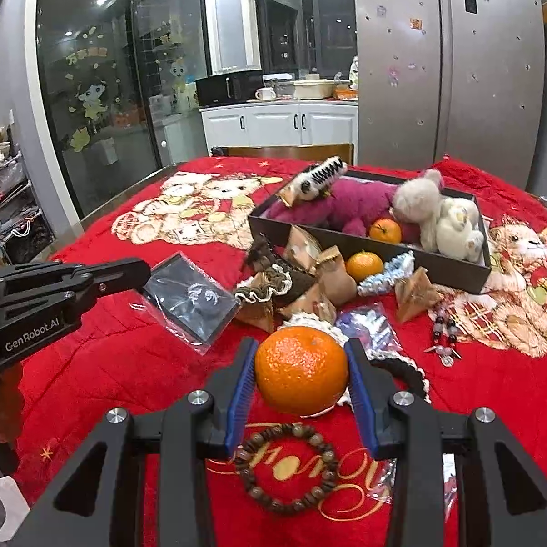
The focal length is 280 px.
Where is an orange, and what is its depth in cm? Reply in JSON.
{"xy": [385, 230], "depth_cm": 31.9}
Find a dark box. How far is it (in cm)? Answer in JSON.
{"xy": [351, 252], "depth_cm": 32.3}
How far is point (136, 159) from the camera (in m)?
1.683
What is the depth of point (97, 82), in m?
1.091
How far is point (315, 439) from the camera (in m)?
0.173
